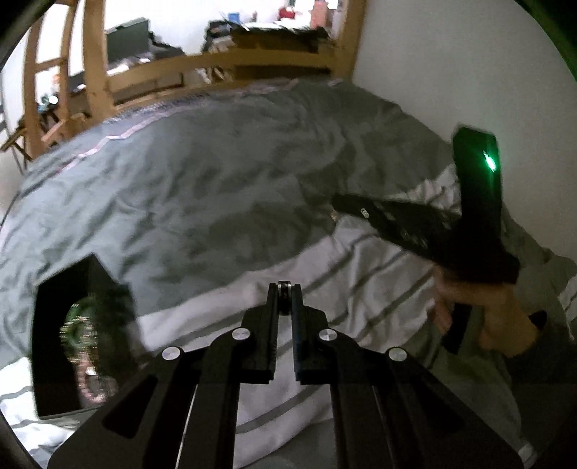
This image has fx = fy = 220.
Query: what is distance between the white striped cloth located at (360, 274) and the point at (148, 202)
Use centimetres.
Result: ~33.5 cm
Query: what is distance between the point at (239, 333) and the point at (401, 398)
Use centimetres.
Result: ~6.1 cm
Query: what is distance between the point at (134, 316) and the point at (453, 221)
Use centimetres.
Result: ~33.4 cm
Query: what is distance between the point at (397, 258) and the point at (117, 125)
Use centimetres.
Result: ~75.1 cm
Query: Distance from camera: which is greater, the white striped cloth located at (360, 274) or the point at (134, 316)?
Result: the white striped cloth located at (360, 274)
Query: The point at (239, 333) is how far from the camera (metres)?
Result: ~0.077 m
